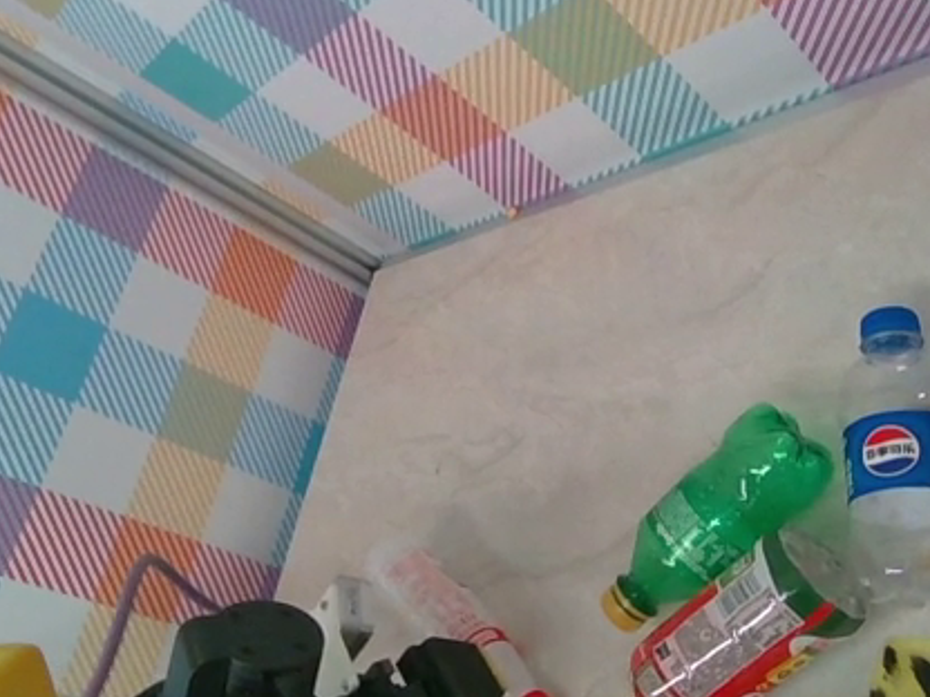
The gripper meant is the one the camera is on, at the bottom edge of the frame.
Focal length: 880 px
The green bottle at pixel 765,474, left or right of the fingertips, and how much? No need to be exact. Right: 17 cm.
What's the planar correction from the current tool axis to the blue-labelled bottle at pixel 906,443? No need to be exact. Right: 22 cm, then down: 15 cm.
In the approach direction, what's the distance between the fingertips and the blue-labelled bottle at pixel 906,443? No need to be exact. 30 cm.
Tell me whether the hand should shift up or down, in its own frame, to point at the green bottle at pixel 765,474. Down.
